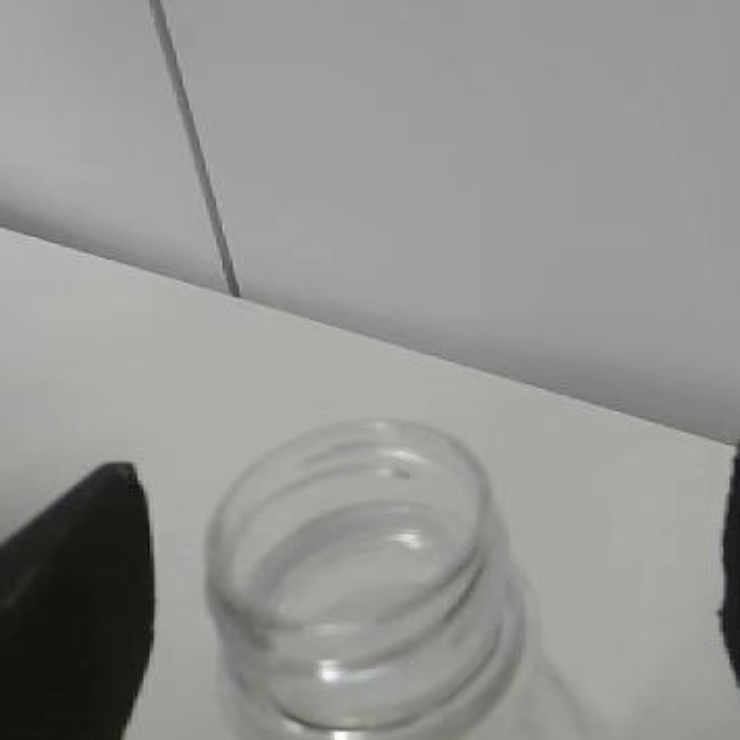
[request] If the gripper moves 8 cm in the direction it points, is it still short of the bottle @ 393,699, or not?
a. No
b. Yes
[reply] b
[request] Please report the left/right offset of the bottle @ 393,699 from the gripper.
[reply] 0.011 m left
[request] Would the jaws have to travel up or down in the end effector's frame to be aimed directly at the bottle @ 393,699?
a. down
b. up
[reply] a
